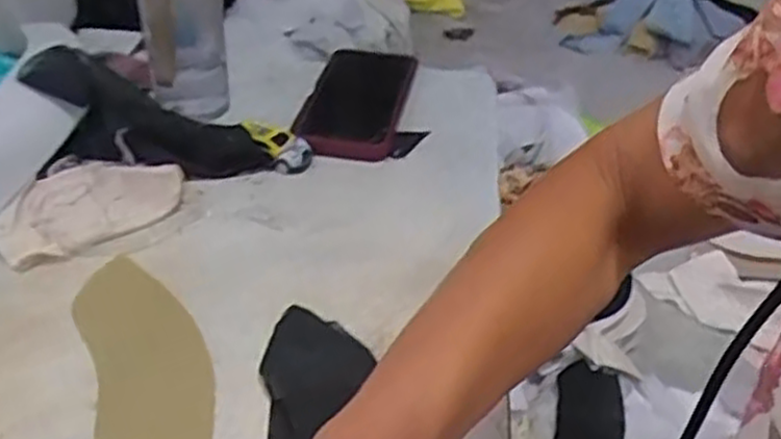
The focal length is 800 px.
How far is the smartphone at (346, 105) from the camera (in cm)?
67.2
